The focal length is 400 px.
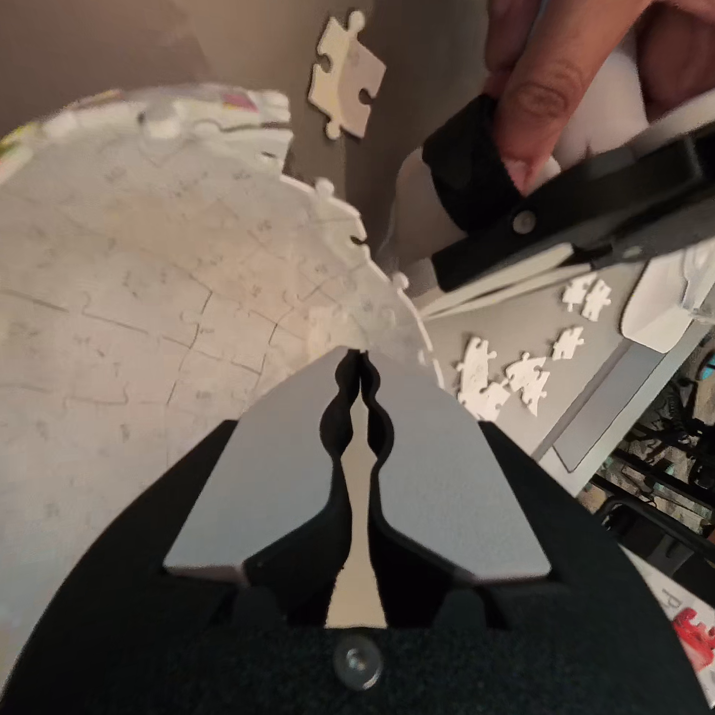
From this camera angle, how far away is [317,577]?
0.225 ft

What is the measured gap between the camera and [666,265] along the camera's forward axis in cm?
36.7

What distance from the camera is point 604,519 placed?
59.18 inches

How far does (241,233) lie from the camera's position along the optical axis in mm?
141

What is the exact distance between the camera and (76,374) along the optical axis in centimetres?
12.9

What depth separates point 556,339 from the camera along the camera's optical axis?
322mm

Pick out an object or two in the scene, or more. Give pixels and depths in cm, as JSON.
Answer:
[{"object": "half-built puzzle ball", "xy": [93, 281], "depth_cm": 12.8}]

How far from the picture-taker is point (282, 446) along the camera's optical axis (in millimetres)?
86

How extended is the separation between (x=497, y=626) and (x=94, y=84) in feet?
0.557

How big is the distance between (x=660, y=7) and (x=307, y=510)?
167mm

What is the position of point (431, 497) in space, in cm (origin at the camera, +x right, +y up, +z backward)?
(1.4, -2.7, -7.4)

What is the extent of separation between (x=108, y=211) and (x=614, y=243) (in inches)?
5.70

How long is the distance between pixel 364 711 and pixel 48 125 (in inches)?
3.48

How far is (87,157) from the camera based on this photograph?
3.52 inches

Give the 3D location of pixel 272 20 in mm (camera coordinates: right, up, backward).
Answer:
(-28, 112, -144)
